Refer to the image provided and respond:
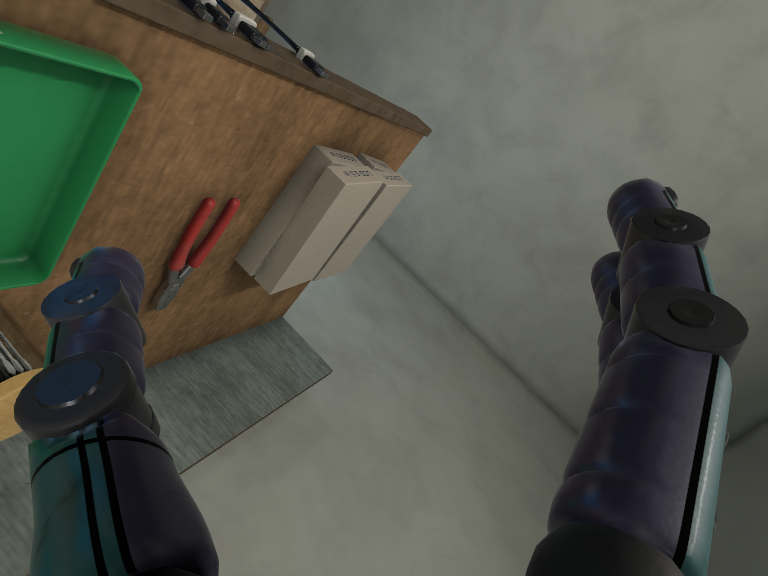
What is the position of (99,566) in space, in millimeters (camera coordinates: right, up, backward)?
(-25, -24, -43)

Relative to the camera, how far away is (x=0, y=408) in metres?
0.356

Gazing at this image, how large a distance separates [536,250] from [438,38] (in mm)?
862

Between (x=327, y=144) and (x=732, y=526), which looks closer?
(x=327, y=144)

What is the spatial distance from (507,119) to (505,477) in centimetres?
121.0

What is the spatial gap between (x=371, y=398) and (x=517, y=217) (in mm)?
978

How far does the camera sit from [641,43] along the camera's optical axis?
1.576 meters

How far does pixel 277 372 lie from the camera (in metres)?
0.920

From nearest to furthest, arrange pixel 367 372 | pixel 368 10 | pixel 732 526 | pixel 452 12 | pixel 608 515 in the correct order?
pixel 608 515, pixel 367 372, pixel 732 526, pixel 452 12, pixel 368 10

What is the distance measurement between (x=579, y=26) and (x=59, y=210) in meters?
1.749

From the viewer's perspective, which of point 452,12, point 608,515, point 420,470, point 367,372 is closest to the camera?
point 608,515

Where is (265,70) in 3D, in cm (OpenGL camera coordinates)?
(-10.8, 19.9, -44.8)

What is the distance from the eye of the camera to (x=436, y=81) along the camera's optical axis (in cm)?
183.7

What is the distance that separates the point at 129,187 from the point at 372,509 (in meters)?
0.715

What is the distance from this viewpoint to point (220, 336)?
2.857 ft

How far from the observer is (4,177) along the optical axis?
1.082ft

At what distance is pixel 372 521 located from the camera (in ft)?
2.892

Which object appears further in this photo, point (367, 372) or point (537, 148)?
point (537, 148)

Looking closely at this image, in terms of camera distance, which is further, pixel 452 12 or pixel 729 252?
pixel 452 12

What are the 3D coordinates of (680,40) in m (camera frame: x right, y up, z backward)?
(0.930, 0.776, -1.536)

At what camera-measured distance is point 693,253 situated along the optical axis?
67 millimetres

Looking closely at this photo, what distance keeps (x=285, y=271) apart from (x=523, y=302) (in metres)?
1.356

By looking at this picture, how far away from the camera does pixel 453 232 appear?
1.904 metres
